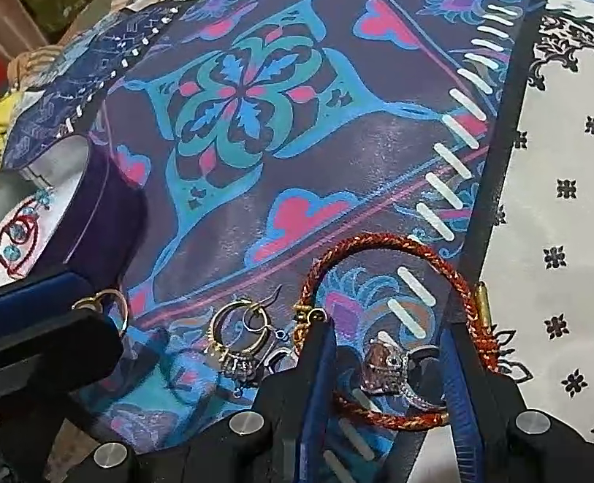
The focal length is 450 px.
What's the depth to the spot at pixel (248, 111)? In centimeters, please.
roughly 17.0 centimeters
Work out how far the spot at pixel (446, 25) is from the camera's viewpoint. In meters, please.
roughly 0.156 meters
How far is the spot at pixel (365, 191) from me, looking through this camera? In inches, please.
roughly 5.5 inches
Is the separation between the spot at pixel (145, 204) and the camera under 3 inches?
no
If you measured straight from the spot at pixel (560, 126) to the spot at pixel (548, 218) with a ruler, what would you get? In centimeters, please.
roughly 3.1 centimeters
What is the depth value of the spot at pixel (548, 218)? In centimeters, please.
roughly 11.8 centimeters
